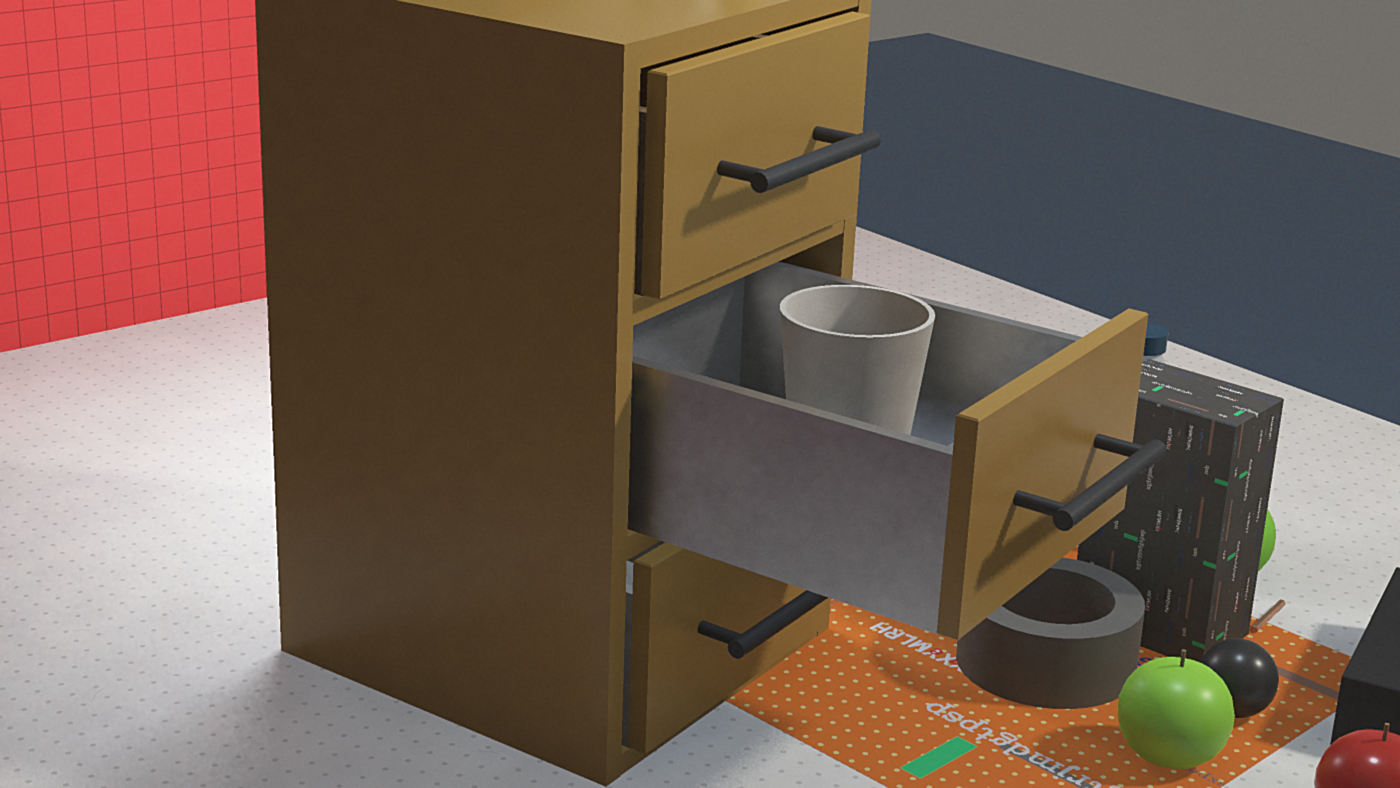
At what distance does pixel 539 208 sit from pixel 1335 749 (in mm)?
517

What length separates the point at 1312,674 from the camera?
4.384ft

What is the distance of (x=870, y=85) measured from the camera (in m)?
6.747

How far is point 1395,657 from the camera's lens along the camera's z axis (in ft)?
4.143

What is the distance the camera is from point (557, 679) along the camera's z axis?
1.183 metres

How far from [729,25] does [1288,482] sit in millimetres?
714

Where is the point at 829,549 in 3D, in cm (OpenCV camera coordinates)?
(6.5, 7.8, 107.7)

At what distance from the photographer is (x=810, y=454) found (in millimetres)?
1066

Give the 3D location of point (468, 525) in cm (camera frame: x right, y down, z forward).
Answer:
(-12.9, 7.3, 118.9)

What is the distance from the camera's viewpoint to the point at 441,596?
121.8cm

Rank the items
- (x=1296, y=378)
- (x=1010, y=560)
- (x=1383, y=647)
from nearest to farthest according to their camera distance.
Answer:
(x=1010, y=560) → (x=1383, y=647) → (x=1296, y=378)

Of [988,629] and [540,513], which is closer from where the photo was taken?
[540,513]

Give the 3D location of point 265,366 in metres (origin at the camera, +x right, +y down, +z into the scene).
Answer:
(-0.357, -0.023, 1.755)

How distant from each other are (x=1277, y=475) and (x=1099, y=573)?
338 millimetres

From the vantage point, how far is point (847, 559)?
1.072m

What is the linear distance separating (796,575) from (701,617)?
0.413ft

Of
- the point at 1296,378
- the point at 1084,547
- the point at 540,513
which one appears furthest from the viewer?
the point at 1296,378

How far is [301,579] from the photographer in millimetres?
1284

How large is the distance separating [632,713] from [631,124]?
33.8 centimetres

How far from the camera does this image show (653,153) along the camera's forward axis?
106.6 cm

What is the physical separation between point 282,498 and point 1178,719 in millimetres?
535

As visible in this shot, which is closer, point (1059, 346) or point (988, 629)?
point (1059, 346)

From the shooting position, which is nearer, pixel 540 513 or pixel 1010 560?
pixel 1010 560
